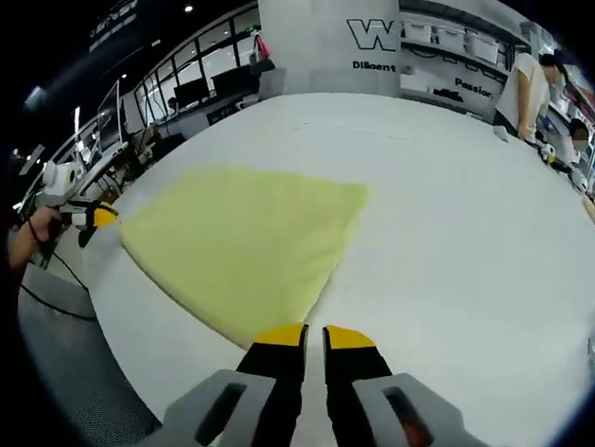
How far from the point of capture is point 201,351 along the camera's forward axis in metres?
0.124

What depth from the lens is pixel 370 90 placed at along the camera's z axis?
89.3 cm

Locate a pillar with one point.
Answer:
(328, 40)

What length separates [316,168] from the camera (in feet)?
0.949

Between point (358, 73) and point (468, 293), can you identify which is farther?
point (358, 73)

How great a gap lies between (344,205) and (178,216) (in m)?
0.235

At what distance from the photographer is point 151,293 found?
0.171m

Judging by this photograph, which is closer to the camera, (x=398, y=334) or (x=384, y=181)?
(x=398, y=334)

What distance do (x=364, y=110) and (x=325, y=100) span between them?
0.778 ft

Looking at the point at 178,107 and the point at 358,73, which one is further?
the point at 178,107

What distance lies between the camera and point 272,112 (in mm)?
652

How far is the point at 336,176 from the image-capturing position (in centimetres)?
26.6

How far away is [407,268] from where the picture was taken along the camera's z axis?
151 mm

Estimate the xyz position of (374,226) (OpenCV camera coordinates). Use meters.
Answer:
(0.077, 0.003, 0.191)

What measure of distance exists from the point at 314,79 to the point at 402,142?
0.971m

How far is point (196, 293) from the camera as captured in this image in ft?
0.541

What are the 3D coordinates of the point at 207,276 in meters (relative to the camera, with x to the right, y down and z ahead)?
(-0.089, 0.050, 0.177)

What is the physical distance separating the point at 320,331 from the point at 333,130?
40.6 cm
